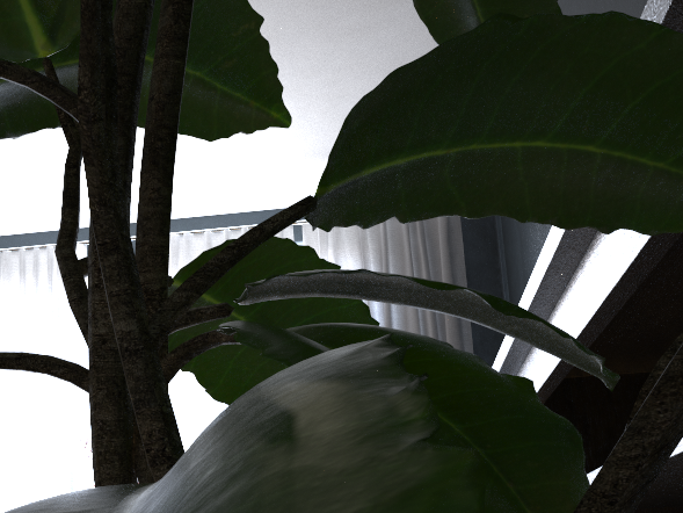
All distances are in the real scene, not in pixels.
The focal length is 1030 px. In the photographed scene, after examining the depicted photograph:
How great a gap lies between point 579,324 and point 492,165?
47.7 inches

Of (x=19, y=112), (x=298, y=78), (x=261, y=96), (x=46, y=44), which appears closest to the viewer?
(x=46, y=44)

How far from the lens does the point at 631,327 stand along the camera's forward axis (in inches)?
79.9

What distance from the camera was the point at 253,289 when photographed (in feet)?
1.26

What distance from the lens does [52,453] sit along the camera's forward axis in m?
5.84

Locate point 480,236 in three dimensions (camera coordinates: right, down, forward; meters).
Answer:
(0.83, -0.12, 6.32)

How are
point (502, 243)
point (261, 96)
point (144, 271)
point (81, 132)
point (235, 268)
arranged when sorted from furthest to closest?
point (502, 243) → point (261, 96) → point (235, 268) → point (144, 271) → point (81, 132)

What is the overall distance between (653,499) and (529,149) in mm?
1825

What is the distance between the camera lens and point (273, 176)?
6.09 meters

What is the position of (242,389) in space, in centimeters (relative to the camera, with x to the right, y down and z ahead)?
(-6, 8, 64)

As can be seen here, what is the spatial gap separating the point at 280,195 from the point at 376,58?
171cm

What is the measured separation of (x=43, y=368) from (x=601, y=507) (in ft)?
0.70

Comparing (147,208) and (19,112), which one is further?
(19,112)

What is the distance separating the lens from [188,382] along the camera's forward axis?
235 inches

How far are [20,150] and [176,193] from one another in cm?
107

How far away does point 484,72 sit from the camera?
397 mm

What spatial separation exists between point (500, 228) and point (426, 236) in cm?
44

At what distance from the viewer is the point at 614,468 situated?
296 mm

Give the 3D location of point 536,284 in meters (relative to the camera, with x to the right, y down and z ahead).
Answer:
(0.32, 0.05, 1.71)

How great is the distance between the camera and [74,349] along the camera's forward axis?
6030mm

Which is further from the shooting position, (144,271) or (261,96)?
(261,96)

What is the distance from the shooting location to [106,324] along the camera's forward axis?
0.38 m

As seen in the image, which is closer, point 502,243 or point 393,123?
point 393,123
